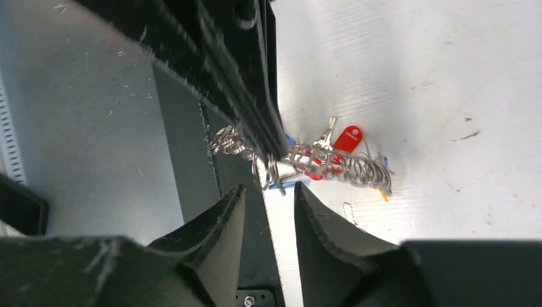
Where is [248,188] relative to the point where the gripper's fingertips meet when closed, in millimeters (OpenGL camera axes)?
(-28, -25, -210)

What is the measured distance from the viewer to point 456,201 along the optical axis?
282 mm

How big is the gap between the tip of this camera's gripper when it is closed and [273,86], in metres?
0.06

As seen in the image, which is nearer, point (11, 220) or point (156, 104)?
point (156, 104)

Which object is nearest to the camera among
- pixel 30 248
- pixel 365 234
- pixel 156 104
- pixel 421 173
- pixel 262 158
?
pixel 30 248

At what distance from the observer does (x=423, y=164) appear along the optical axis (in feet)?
0.95

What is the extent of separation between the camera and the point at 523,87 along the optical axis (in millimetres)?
255

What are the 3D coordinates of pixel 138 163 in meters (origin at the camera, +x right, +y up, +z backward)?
(-0.200, -0.011, -0.413)

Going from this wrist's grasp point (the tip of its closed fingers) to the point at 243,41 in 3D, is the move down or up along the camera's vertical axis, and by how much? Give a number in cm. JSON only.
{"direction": "up", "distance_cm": 6.1}

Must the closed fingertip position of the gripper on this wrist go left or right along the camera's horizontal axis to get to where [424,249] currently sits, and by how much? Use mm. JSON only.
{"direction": "right", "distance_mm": 19}

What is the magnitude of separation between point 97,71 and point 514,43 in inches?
20.52

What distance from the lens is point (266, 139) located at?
0.464 feet

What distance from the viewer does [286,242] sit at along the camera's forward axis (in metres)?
0.35

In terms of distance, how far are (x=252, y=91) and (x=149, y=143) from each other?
13.00 inches

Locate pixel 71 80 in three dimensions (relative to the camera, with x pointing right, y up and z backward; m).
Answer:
(-0.323, 0.122, -0.441)

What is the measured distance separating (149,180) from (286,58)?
26.2 centimetres

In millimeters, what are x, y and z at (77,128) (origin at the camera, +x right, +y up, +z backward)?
(-319, 44, -448)

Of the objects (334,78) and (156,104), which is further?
(156,104)

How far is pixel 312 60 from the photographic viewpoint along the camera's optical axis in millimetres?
314

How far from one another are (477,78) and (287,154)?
0.763ft

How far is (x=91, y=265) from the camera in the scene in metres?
0.03

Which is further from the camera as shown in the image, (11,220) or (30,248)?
(11,220)

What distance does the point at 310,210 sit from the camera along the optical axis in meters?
0.10

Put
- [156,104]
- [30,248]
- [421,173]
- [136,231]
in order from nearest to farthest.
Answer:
[30,248]
[421,173]
[156,104]
[136,231]

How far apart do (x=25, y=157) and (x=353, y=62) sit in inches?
22.91

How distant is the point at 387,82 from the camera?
0.956 feet

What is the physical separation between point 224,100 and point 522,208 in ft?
1.01
